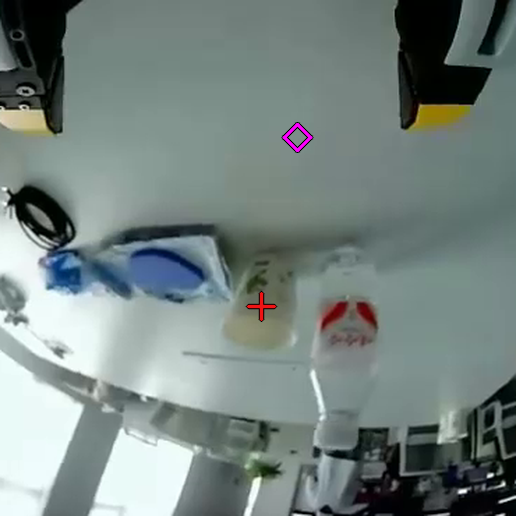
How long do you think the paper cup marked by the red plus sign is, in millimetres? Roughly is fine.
The longest visible dimension of the paper cup marked by the red plus sign is 98 mm.
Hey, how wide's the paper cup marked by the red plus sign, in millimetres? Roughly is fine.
The physical width of the paper cup marked by the red plus sign comes out to 57 mm.
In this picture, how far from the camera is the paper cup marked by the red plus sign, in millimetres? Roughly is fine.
The range from the camera to the paper cup marked by the red plus sign is 250 mm.
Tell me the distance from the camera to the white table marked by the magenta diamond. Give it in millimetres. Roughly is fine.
Along the camera's viewing axis, the white table marked by the magenta diamond is 203 mm out.
